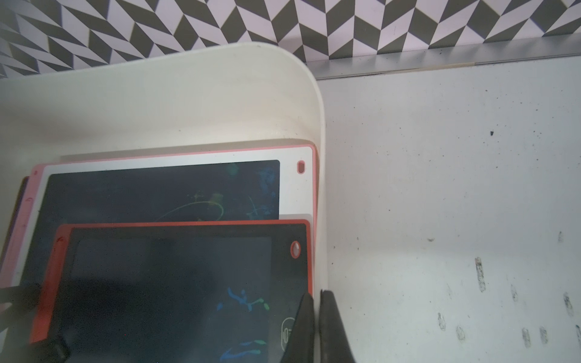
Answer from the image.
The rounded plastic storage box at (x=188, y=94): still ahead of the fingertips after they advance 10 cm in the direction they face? No
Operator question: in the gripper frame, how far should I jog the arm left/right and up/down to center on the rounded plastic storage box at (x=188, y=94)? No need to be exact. 7 cm to the left; 8 cm up
